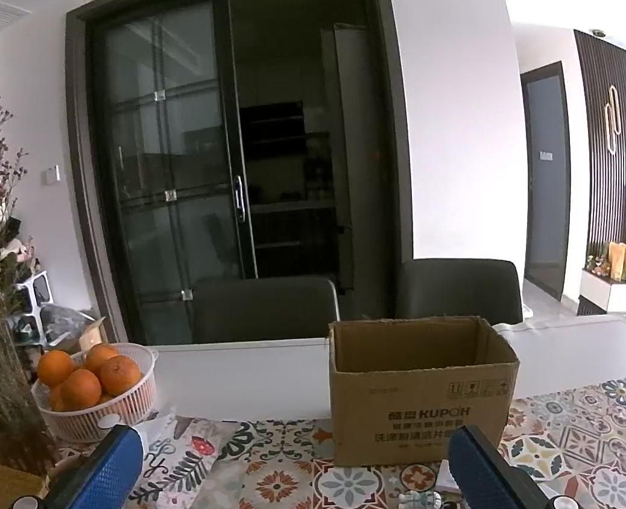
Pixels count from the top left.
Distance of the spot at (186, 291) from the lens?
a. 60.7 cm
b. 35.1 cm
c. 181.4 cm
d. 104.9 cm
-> c
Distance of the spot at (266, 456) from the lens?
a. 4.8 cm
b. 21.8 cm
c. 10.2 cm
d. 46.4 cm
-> d
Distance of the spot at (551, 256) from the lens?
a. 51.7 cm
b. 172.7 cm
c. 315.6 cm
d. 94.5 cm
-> c
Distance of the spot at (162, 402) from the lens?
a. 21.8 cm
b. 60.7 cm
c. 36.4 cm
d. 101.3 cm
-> b
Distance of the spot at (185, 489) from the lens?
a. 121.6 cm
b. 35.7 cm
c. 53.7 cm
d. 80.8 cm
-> b
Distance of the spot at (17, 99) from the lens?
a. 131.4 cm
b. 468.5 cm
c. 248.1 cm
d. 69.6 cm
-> a
